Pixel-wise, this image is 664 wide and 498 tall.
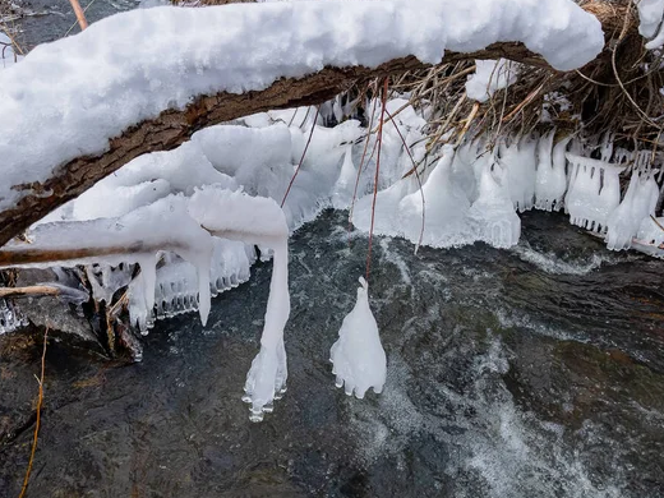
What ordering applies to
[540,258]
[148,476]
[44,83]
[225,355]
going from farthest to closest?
[540,258] → [225,355] → [148,476] → [44,83]

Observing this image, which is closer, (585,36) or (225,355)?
(585,36)

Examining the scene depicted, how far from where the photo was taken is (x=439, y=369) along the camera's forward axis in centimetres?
347

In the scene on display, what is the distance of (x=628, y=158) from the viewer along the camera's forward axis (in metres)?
4.80

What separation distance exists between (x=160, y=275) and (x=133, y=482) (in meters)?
1.39

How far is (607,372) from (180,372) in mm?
2814

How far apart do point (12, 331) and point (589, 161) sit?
4933 mm

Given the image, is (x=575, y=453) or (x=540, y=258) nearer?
(x=575, y=453)

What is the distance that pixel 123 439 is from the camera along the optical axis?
298 centimetres

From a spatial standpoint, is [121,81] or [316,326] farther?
[316,326]

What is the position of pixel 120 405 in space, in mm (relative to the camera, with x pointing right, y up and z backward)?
(-1276, -944, -3175)

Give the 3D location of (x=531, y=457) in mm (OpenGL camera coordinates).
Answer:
(1111, -1160, -2900)

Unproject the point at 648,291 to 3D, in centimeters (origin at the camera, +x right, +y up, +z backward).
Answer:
(254, -34, -415)

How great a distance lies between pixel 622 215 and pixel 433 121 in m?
1.94

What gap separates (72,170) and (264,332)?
1238 mm

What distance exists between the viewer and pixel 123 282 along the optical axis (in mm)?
3506

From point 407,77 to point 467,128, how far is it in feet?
3.94

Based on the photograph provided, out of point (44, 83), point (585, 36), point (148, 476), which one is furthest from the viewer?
point (148, 476)

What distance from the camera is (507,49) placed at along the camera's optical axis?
6.63ft

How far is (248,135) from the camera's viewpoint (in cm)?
441

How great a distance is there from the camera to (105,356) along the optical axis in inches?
137

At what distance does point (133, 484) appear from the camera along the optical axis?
2.75m

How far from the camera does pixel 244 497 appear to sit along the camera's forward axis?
2719mm
